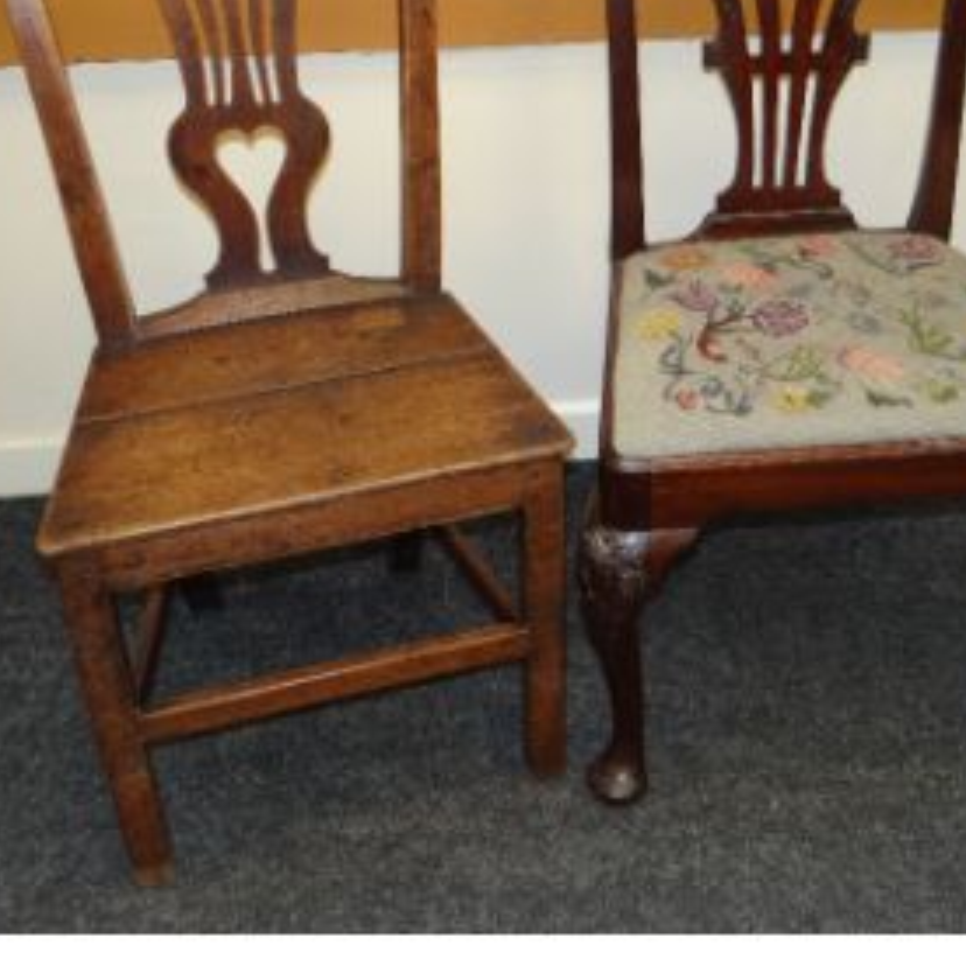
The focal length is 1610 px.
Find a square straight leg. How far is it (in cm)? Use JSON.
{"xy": [117, 719], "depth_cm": 143.4}
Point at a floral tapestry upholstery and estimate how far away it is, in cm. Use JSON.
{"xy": [838, 351], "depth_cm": 152.2}
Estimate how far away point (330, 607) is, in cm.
189.1
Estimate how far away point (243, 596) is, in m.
1.910
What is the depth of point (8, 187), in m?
1.882
